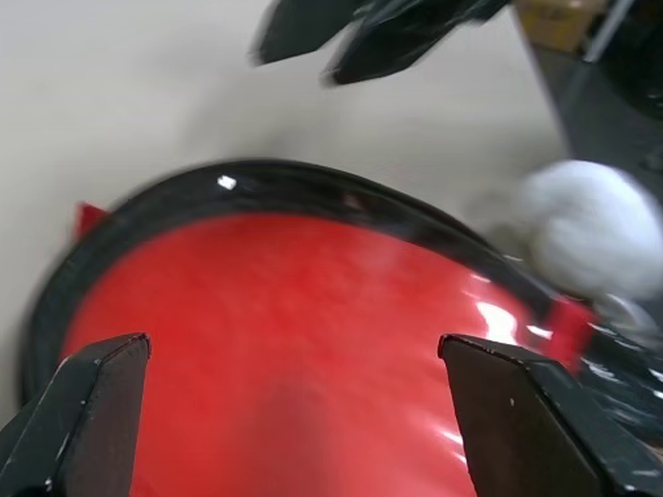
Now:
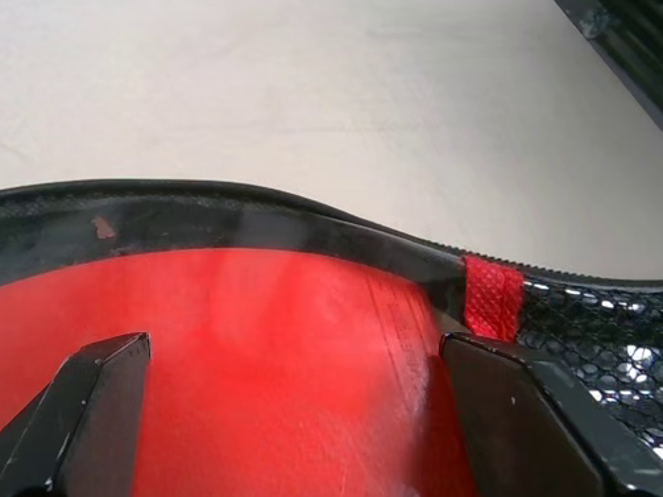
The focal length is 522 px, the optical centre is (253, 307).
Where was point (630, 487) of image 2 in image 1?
on the gripper
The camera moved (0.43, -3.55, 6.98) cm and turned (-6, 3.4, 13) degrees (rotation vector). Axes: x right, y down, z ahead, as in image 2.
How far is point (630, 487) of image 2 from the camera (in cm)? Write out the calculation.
Same point in image 1: it moves with the camera, so can't triangulate
Depth by eye ≈ 5.8 cm
